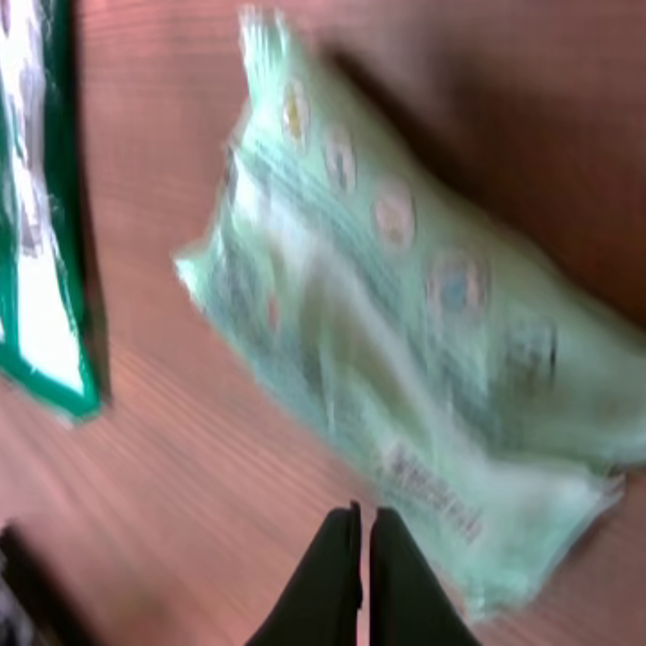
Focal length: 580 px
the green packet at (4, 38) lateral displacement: left: 0.16 metres
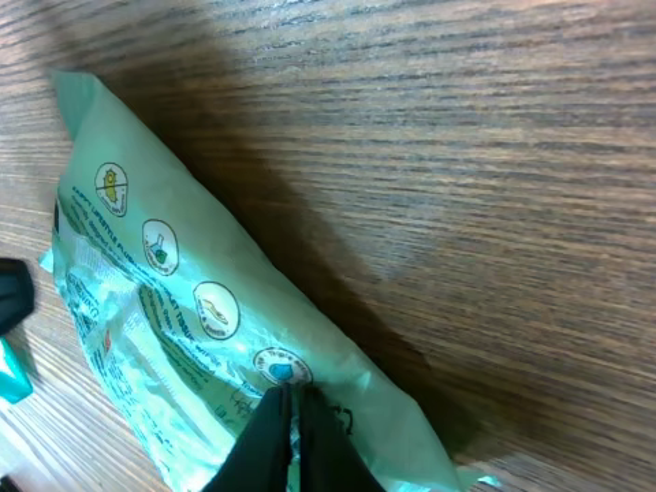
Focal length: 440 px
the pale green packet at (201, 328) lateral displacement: left: 0.02 metres
